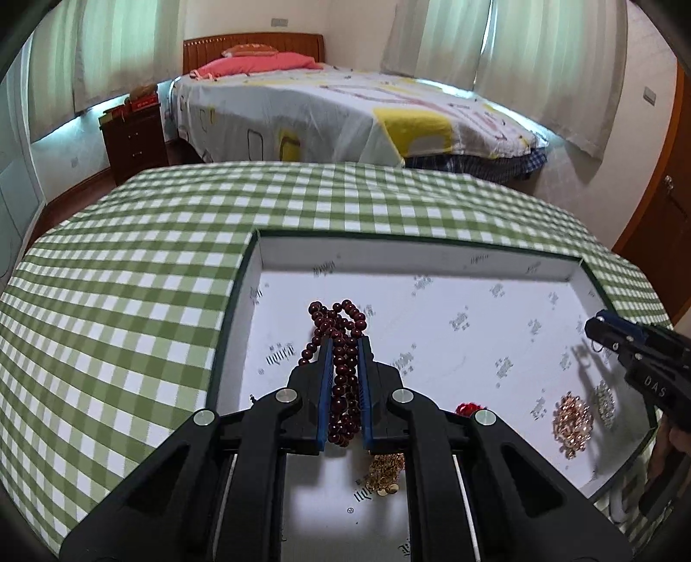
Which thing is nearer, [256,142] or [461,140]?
[461,140]

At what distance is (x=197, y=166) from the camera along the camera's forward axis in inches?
14.83

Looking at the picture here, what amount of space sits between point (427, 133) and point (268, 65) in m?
1.683

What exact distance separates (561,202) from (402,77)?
138.7 cm

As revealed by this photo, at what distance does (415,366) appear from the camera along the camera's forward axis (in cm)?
15.4

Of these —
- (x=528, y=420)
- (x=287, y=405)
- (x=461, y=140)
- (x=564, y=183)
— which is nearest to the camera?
(x=287, y=405)

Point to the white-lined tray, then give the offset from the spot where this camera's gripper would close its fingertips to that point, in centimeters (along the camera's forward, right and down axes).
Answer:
[415, 251], offset (6.3, 5.2, -5.5)

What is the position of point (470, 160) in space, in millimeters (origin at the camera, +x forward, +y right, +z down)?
(593, 324, -310)

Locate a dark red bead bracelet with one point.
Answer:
(341, 342)

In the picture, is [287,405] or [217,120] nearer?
[287,405]

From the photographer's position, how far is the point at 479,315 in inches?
7.30

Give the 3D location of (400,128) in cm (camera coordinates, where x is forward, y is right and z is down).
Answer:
(38.8, 9.1, -25.2)

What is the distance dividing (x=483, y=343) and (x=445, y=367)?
0.129 feet

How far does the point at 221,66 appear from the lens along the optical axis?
1225 millimetres

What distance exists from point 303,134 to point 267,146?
160mm

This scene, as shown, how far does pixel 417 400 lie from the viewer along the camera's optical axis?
0.075m

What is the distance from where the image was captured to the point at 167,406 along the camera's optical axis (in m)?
0.117

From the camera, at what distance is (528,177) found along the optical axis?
4.073ft

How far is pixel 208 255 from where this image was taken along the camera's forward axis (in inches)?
7.96
